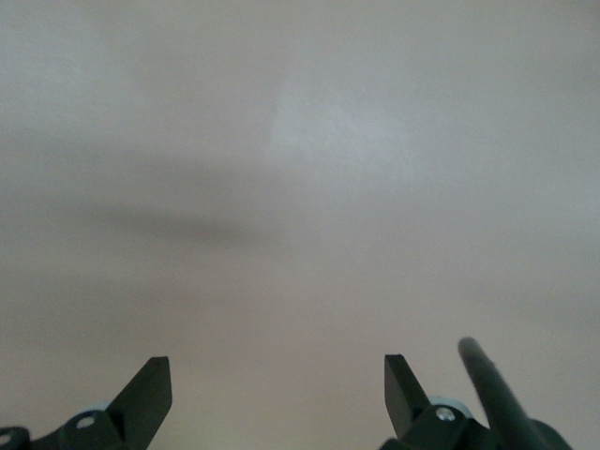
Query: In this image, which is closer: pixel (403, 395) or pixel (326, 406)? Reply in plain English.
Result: Pixel (403, 395) is closest.
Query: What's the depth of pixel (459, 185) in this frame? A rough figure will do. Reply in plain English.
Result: It's roughly 565 millimetres from the lens.
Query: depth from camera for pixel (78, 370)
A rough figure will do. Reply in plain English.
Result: Close to 597 millimetres.
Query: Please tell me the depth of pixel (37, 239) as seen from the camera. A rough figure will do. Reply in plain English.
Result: The depth is 551 millimetres.
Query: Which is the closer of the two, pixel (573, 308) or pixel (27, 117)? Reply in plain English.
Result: Pixel (27, 117) is nearer.
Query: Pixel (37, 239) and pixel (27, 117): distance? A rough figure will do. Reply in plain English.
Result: approx 180 millimetres
